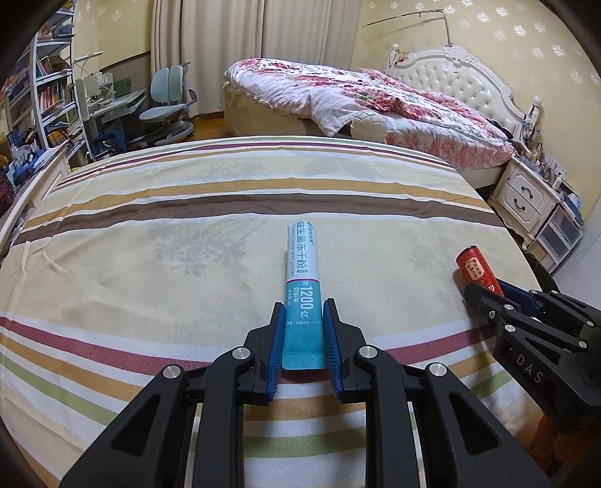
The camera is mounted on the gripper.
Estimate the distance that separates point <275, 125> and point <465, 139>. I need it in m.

I get 0.855 m.

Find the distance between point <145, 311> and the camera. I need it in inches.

Approximately 4.7 in.

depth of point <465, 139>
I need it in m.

0.745 m from the camera.

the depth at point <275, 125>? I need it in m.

Close to 0.883 m.

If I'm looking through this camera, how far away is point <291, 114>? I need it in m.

It's about 0.641 m away.

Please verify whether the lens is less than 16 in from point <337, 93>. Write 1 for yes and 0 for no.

0

